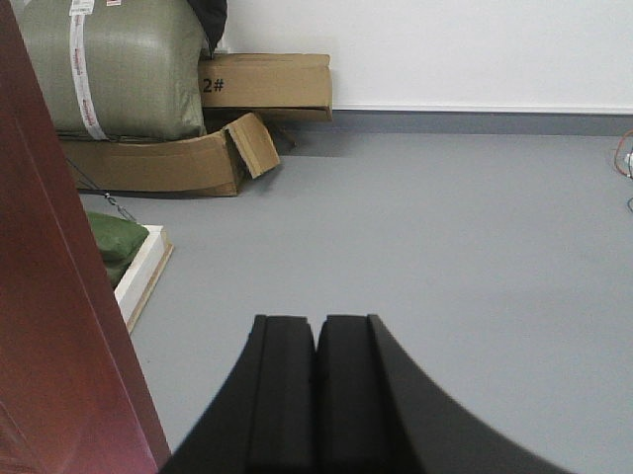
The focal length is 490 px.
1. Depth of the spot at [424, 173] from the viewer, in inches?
76.9 in
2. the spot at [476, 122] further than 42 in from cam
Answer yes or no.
yes
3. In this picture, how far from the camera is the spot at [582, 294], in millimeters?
1398 mm
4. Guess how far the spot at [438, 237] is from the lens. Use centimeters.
162.2 cm
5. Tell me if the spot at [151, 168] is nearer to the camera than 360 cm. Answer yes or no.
yes
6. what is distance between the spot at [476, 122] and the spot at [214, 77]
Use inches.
45.1 in
